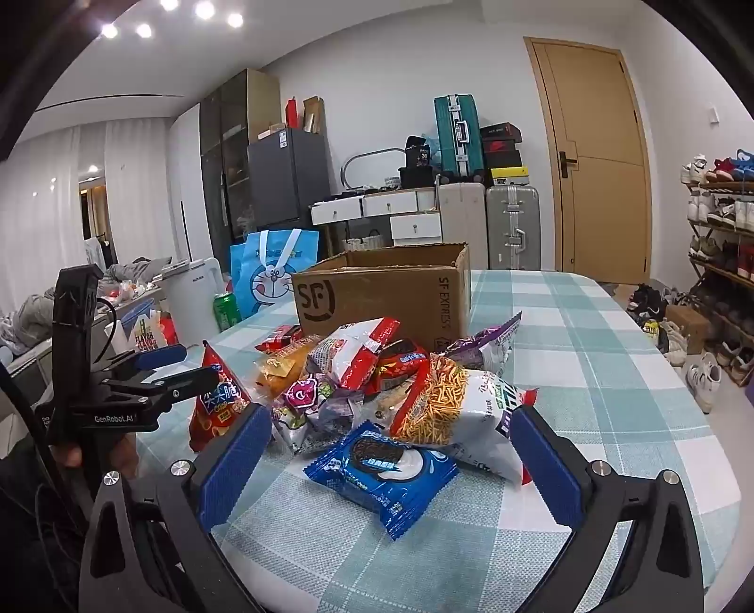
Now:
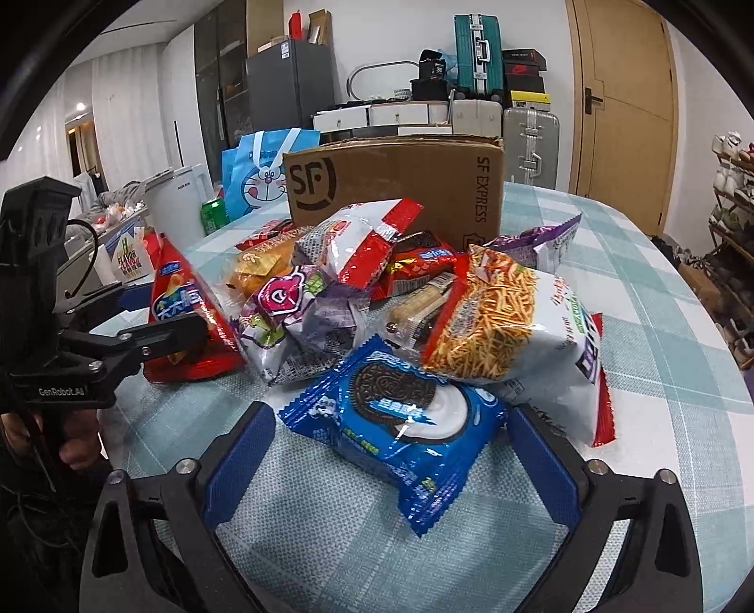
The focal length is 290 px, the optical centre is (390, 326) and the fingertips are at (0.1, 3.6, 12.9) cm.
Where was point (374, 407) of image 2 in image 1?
[365, 463]
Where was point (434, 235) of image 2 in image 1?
[411, 341]
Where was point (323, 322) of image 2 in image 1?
[332, 413]
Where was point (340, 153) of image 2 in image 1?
[336, 278]
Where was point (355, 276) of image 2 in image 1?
[351, 381]
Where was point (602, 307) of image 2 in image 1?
[550, 380]
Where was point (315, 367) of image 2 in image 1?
[326, 442]
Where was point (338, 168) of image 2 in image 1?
[335, 289]
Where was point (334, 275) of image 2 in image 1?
[337, 380]
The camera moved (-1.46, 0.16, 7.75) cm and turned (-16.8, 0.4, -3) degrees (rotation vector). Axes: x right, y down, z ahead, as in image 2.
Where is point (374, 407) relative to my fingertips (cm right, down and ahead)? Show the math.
In image 1: (365, 463)
Lens distortion: too large to triangulate
Estimated depth ≈ 11.1 cm
Right of the camera = (x - centre x) * depth / focal length = (374 - 390) * 11.1 / 290 = -0.6 cm
Down from the camera = (y - centre y) * depth / focal length = (407 - 326) * 11.1 / 290 = 3.1 cm
From the fingertips = (right, down, depth) - fingertips = (-0.6, 3.1, 11.1) - (0.1, 3.6, 12.9) = (-0.7, -0.5, -1.8) cm
Between the fingers? yes
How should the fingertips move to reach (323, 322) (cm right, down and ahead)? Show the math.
In image 1: (332, 413)
Lens distortion: small
With the camera's turn undone = (332, 413) rotated by (16.8, -0.4, 3) degrees = (330, 323)
Parallax in x = 330 - 323 = 7 px, too small to triangulate
Estimated depth ≈ 13.6 cm
Right of the camera = (x - centre x) * depth / focal length = (323 - 390) * 13.6 / 290 = -3.1 cm
Down from the camera = (y - centre y) * depth / focal length = (322 - 326) * 13.6 / 290 = -0.2 cm
From the fingertips = (right, down, depth) - fingertips = (-3.1, -0.2, 13.6) - (0.1, 3.6, 12.9) = (-3.2, -3.8, 0.7) cm
Between the fingers? no
